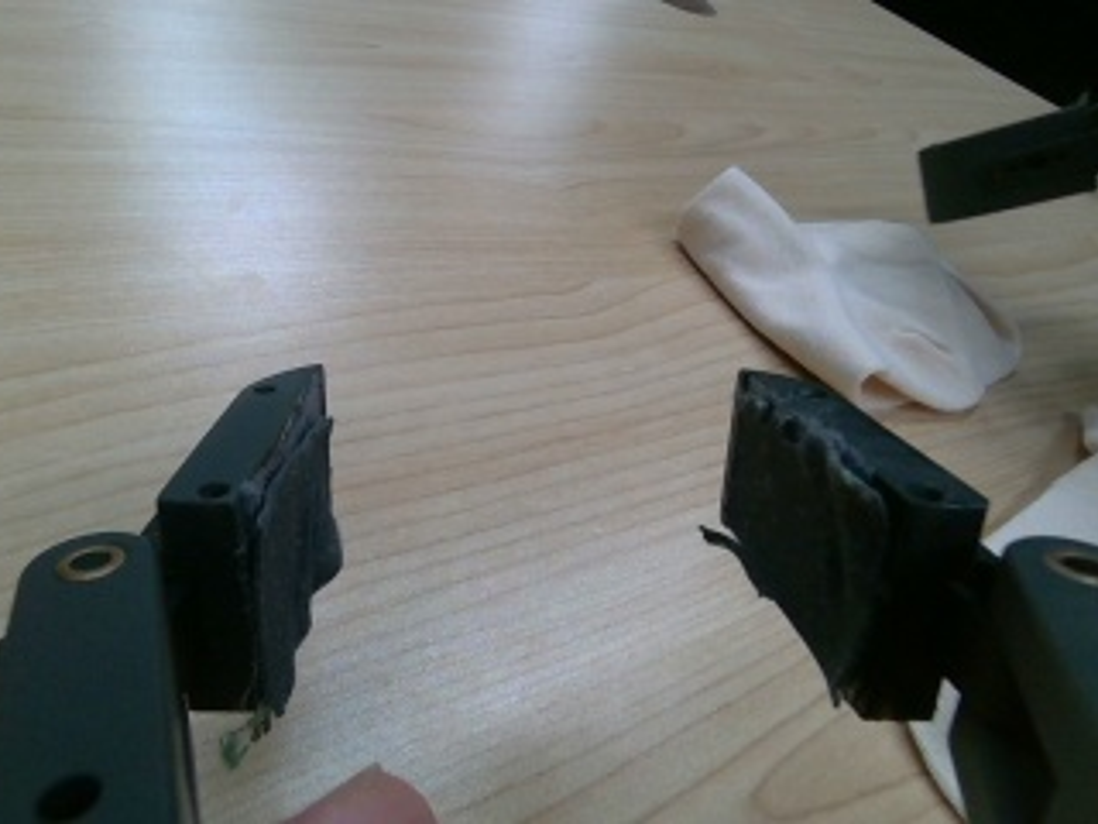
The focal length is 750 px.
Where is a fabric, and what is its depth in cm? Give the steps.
Location: (849, 290)
Opposite edges: (726, 173), (969, 406)
Size in pixels = sqrt((969 - 726)**2 + (406 - 173)**2) = 337 px
Real size ~ 10.1 cm
Distance from the camera = focal length * real size / size in pixels = 750 * 10.1 / 337 = 22.5 cm
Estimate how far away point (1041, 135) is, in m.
0.202
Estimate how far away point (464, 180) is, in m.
0.237
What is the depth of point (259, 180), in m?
0.208
